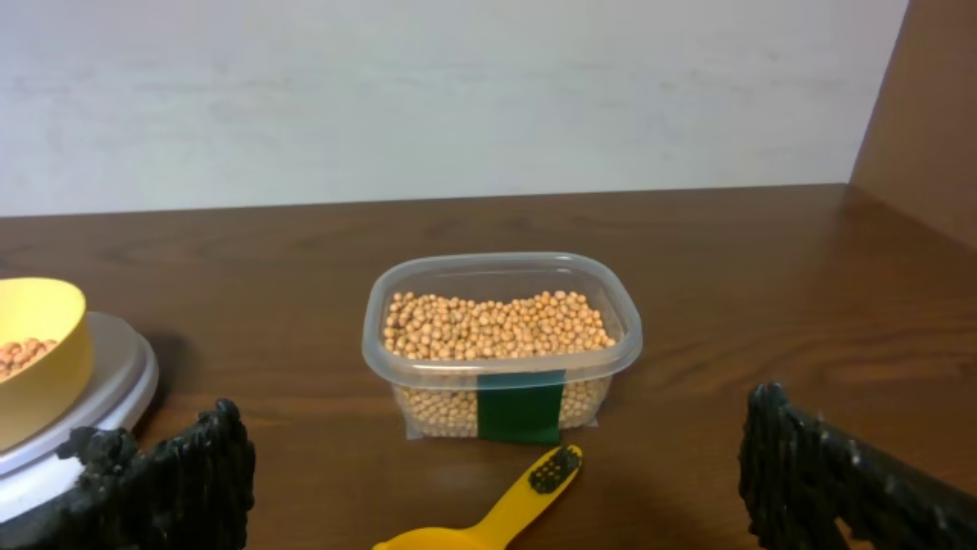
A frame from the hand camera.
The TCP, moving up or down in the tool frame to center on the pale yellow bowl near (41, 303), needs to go 7.3 centimetres down.
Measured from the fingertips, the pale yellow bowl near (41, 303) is 34.6 centimetres away.
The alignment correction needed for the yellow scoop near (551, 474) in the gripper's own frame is 3.7 centimetres right and 14.2 centimetres down.
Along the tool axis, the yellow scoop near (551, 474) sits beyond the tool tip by 12.9 centimetres.
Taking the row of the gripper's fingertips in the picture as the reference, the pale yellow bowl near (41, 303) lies above it.
